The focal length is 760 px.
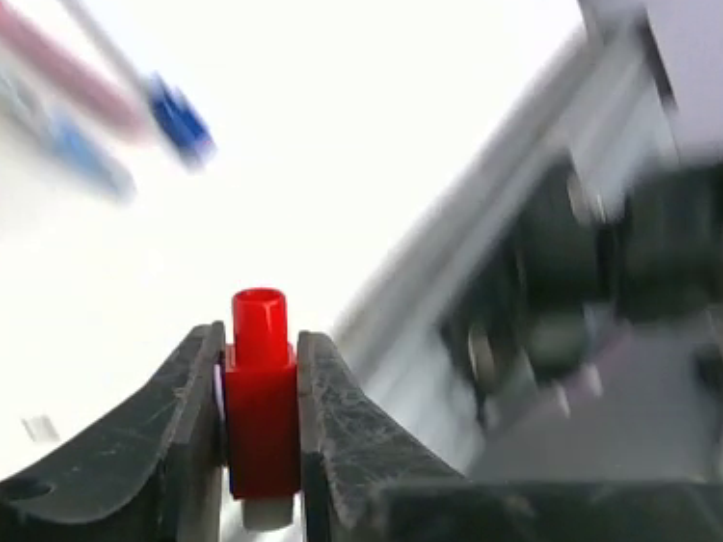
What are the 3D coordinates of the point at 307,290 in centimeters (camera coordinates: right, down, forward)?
(-2.7, 0.9, 36.7)

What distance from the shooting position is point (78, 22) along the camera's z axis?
282mm

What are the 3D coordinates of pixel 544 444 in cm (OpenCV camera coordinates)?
(12.3, 11.7, 52.4)

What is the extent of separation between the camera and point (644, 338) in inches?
26.06

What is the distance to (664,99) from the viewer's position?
28.05 inches

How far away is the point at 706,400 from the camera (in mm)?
756

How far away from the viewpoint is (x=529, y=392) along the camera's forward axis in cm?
50.9

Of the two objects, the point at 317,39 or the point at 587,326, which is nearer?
the point at 317,39

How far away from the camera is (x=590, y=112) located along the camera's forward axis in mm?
615

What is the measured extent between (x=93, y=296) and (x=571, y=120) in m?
0.423

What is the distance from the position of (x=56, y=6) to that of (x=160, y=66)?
49 mm

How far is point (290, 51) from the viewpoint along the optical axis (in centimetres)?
36.8

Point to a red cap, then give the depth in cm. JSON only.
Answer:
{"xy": [263, 433], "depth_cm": 12.0}

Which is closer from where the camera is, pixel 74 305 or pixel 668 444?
pixel 74 305

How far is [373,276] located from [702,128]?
0.459m

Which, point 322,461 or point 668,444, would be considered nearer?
point 322,461

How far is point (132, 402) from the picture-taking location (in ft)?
0.331

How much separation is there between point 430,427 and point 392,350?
52 mm
